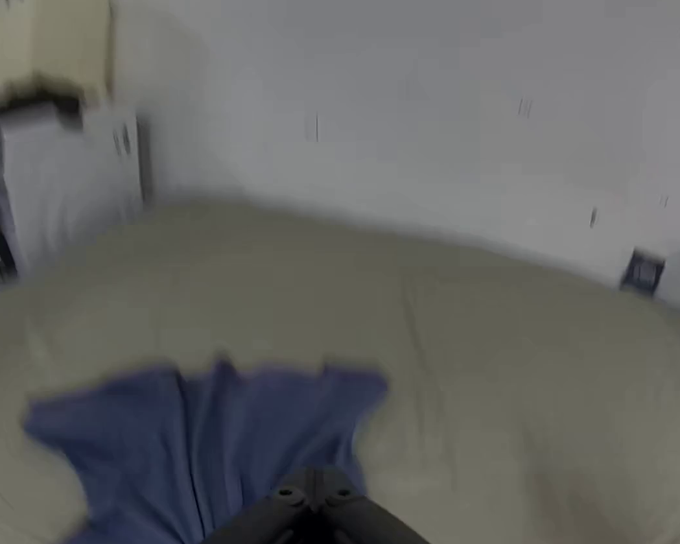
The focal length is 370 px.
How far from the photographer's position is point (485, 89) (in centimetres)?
98.5

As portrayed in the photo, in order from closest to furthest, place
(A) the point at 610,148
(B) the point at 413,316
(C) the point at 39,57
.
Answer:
(B) the point at 413,316 → (C) the point at 39,57 → (A) the point at 610,148

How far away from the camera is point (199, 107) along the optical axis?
3.791ft

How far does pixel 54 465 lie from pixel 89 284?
394 millimetres

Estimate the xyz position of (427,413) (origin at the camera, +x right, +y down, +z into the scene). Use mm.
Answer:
(118, 185, 453)

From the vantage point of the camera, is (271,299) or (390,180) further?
(390,180)

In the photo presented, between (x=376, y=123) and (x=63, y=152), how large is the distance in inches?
35.88

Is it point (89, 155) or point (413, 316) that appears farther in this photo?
point (89, 155)

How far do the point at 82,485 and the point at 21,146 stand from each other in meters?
0.81

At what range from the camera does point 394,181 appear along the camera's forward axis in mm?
1158

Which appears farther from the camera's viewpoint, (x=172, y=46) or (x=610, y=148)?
(x=172, y=46)

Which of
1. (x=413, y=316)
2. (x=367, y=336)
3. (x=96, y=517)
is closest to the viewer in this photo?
(x=96, y=517)

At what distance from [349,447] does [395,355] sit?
0.20m

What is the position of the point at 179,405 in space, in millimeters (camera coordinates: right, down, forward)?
(-186, 153, 381)

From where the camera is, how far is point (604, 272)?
3.716 feet

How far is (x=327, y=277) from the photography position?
2.419 ft

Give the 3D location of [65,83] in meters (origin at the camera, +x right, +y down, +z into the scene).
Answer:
(-0.876, -0.651, 0.885)

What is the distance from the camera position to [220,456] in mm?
338

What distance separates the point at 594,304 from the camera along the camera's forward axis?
2.809 feet

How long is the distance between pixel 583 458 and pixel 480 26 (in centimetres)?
111.3

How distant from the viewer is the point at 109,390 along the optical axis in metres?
0.38

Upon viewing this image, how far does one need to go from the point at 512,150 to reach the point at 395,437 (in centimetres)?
98.0

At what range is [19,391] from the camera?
1.135 feet
